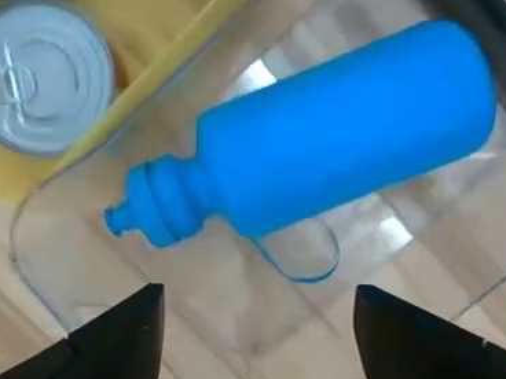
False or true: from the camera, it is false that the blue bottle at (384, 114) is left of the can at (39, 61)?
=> true
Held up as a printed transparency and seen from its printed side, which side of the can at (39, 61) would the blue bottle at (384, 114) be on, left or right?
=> right
